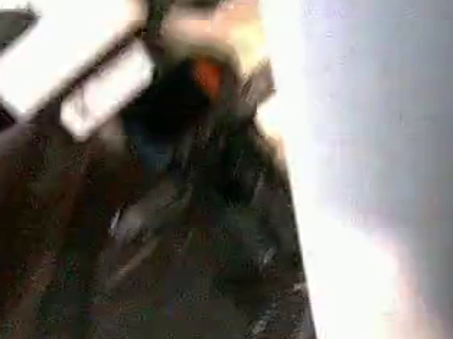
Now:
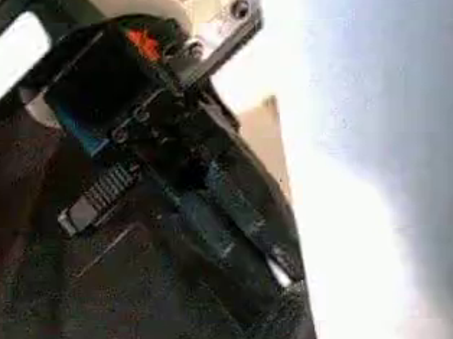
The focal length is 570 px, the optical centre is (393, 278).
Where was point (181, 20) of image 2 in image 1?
[234, 62]
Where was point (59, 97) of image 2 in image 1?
[133, 118]
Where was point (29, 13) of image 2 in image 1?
[139, 47]
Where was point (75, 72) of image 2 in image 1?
[150, 98]
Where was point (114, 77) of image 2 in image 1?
[183, 103]
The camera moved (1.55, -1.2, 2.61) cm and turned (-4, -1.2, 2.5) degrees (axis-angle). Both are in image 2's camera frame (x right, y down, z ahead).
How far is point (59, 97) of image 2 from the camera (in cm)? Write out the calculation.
Match in image 1: (133, 118)
Lens distortion: small
With the camera's turn undone = (133, 118) rotated by (4, 1.2, -2.5) degrees = (134, 87)
Shift in x = 134 - 59 = 75 px
Pixels from centre = 134 - 393 = -259 px
Depth = (focal length × move right - pixels from centre × move ahead) / shift = (570 × 1.55 - (-259) × 2.61) / 75 = (883.5 - (-675.99)) / 75 = 1559.49 / 75 = 20.8 cm
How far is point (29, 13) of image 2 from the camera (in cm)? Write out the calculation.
Match in image 1: (139, 47)
Lens distortion: too large to triangulate
Depth by eye ≈ 14.6 cm
